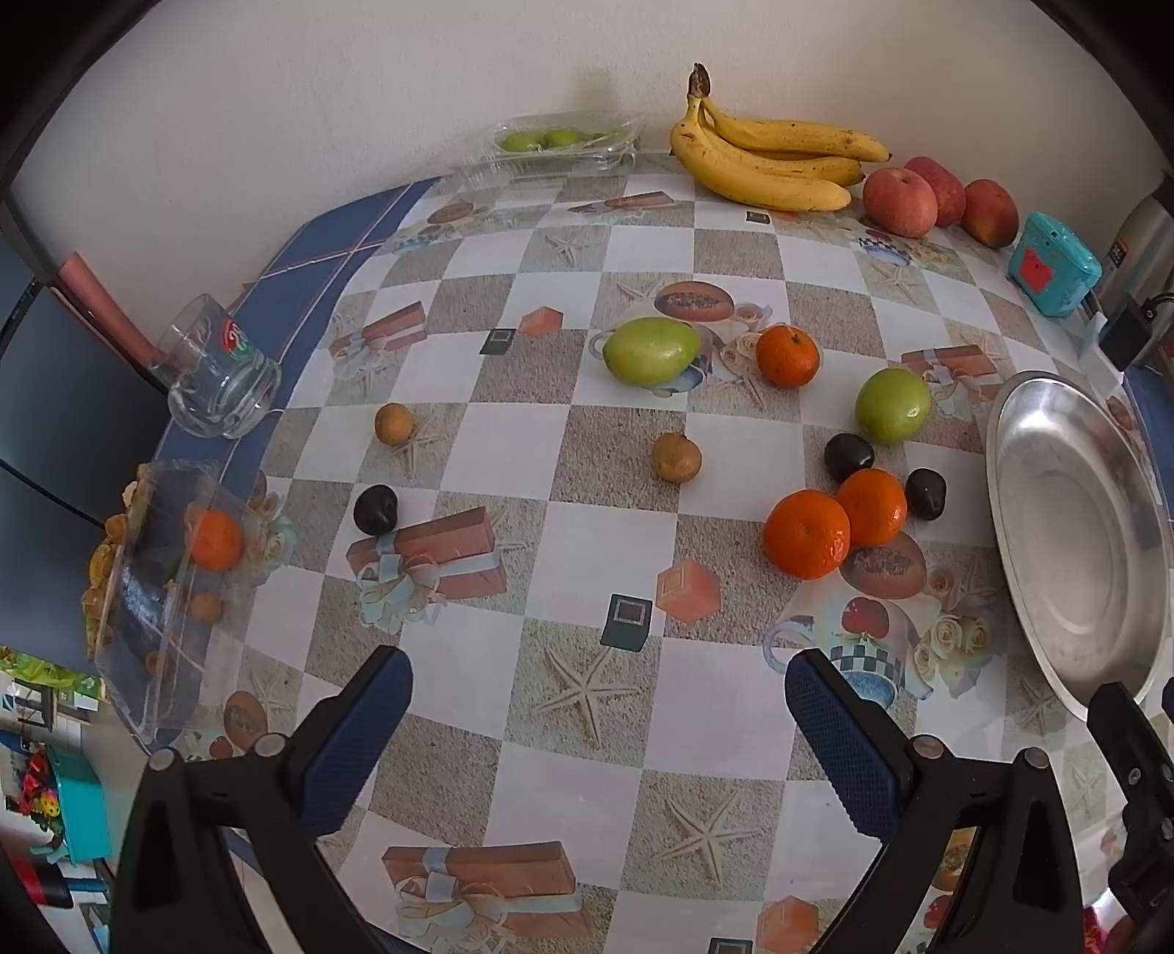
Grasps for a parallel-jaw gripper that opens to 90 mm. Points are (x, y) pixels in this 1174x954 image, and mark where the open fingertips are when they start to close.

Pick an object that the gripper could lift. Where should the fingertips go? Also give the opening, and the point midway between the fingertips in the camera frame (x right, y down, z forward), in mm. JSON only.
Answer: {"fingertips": [[736, 351], [831, 384]], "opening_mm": 60, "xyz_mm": [111, -87, 236]}

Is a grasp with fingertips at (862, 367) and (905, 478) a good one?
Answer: Yes

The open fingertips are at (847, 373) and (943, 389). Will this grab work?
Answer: No

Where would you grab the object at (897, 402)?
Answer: [[834, 397], [933, 437]]

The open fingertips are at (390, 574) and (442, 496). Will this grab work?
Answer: No

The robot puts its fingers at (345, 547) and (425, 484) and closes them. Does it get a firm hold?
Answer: Yes

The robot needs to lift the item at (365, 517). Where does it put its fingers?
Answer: [[359, 550], [406, 478]]

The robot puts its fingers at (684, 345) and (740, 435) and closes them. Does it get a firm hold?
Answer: No

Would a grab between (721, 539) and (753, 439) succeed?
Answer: No

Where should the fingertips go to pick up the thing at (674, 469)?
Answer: [[630, 465], [721, 468]]

